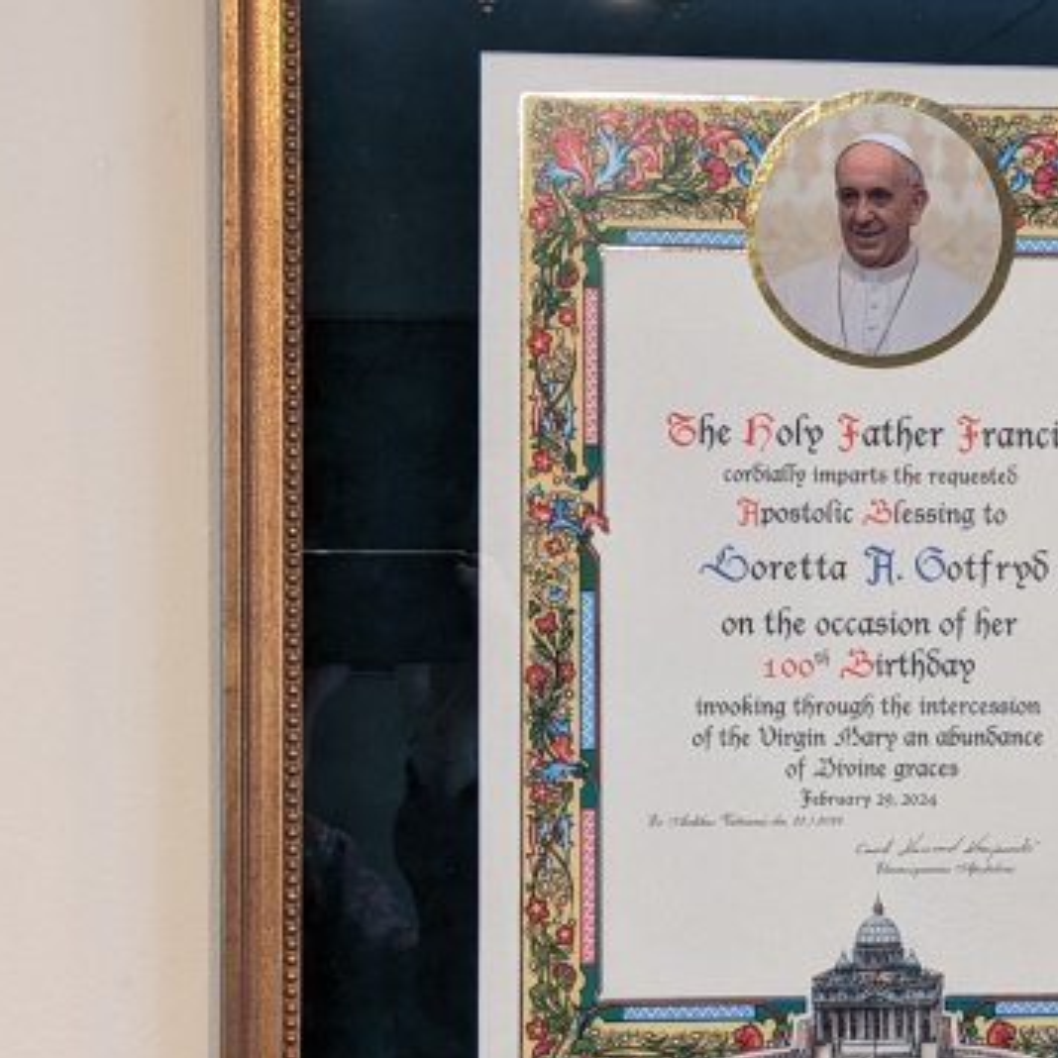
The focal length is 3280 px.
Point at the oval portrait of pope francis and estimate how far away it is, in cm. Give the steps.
Location: (881, 230)
Endpoints: (851, 96), (910, 364)
Apparent span = sqrt((910 - 851)**2 + (364 - 96)**2) = 274 px
True span ~ 8.4 cm
Distance from the camera = focal length * true span / apparent span = 3280 * 8.4 / 274 = 100.6 cm
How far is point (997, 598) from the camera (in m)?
1.013
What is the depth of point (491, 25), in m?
0.990
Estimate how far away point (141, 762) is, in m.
1.000
